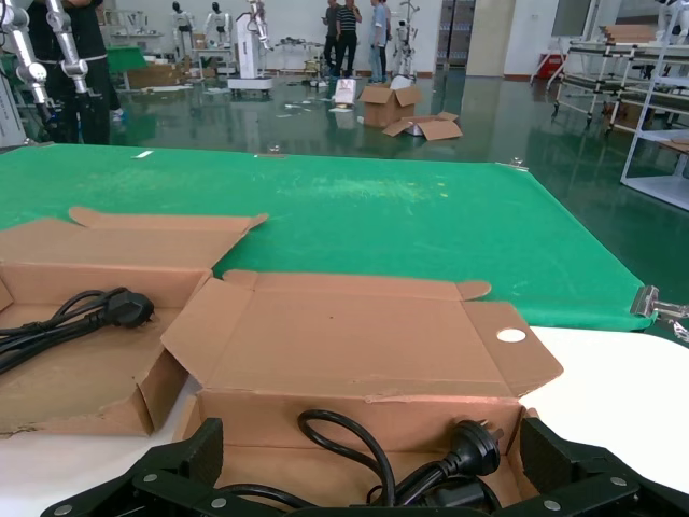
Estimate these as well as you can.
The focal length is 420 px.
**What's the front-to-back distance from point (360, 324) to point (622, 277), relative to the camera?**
Around 0.12 metres.

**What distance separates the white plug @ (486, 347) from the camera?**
Not visible.

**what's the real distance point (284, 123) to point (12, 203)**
Around 3.62 metres.

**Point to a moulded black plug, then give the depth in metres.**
(474, 446), 0.29 metres

